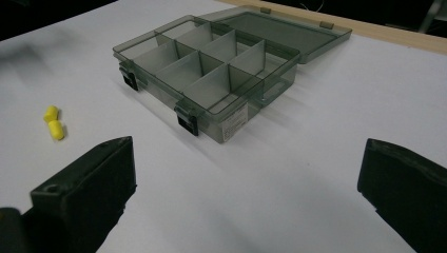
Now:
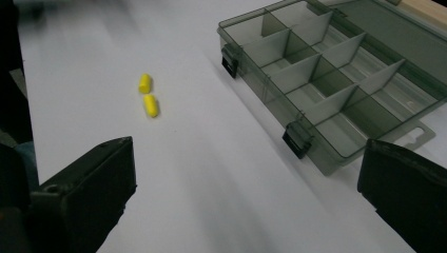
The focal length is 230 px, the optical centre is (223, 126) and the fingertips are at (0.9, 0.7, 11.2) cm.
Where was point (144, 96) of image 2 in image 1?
[48, 123]
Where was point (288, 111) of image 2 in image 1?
[171, 95]
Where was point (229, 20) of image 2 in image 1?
[123, 44]
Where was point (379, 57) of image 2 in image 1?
[250, 45]
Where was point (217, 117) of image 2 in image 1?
[122, 124]
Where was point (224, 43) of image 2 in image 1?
[120, 63]
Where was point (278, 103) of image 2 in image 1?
[165, 93]
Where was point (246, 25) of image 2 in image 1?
[141, 47]
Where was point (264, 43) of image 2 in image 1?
[153, 55]
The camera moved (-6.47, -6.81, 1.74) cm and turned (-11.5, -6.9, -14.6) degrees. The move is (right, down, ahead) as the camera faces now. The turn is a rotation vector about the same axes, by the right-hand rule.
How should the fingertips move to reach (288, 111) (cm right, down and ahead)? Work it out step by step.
In image 1: (171, 95)
Lens distortion: small
Corrected for the turn = (171, 95) rotated by (11.5, 6.9, 14.6) degrees = (213, 38)
Shift in x = 213 - 288 = -75 px
Pixels from centre = 213 - 223 = -10 px
Depth = (focal length × move right - pixels from centre × move ahead) / shift = (230 × (-6.47) - (-10) × 1.74) / (-75) = (-1488.1 - (-17.4)) / (-75) = -1470.7 / (-75) = 19.6 cm
Right of the camera = (x - centre x) × depth / focal length = (288 - 223) × 19.6 / 230 = 5.5 cm
Down from the camera = (y - centre y) × depth / focal length = (111 - 126) × 19.6 / 230 = -1.3 cm
From the fingertips = (right, down, depth) - fingertips = (5.5, -1.3, 19.6) - (0.9, 0.7, 11.2) = (4.6, -2.0, 8.4) cm
Would the fingertips close on that exact spot? no
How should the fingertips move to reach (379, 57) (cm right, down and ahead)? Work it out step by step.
In image 1: (250, 45)
Lens distortion: small
Corrected for the turn = (250, 45) rotated by (11.5, 6.9, 14.6) degrees = (311, 0)
Shift in x = 311 - 379 = -68 px
Pixels from centre = 311 - 223 = 88 px
Depth = (focal length × move right - pixels from centre × move ahead) / shift = (230 × (-6.47) - 88 × 1.74) / (-68) = (-1488.1 - 153.12) / (-68) = -1641.22 / (-68) = 24.1 cm
Right of the camera ≈ 16.5 cm
Down from the camera ≈ -7.3 cm
From the fingertips = (right, down, depth) - fingertips = (16.5, -7.3, 24.1) - (0.9, 0.7, 11.2) = (15.6, -8.0, 12.9) cm
Would the fingertips close on that exact spot? no
